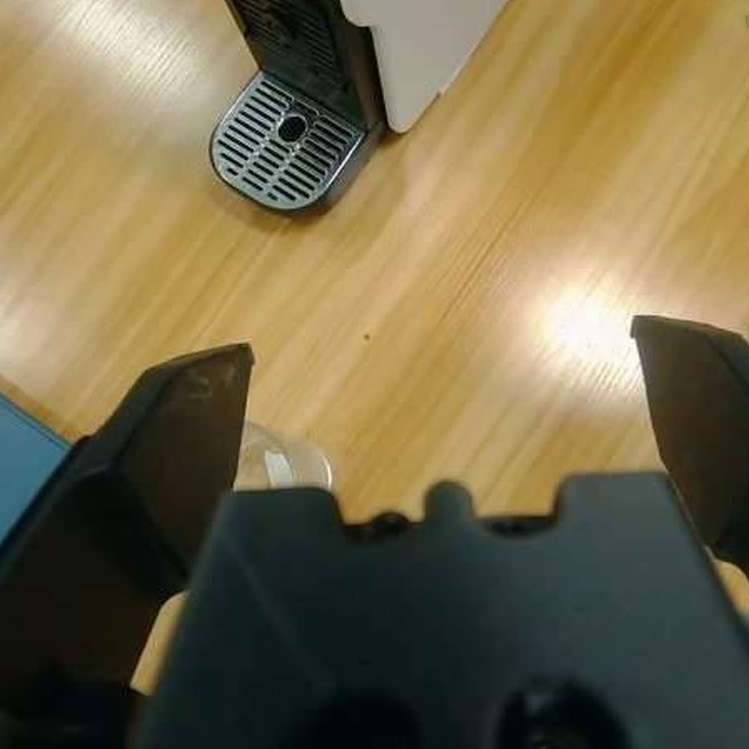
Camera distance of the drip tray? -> ~31.1 centimeters
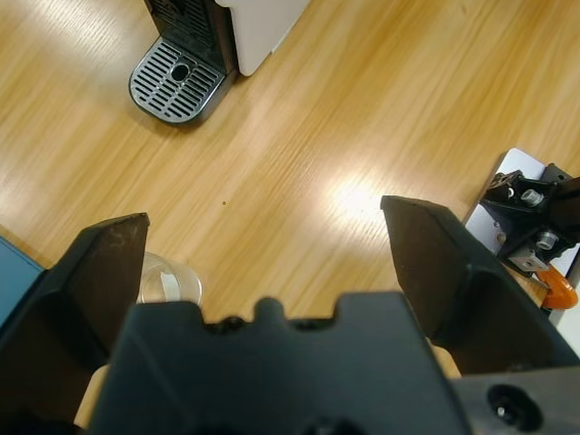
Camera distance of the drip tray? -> ~30.9 centimeters
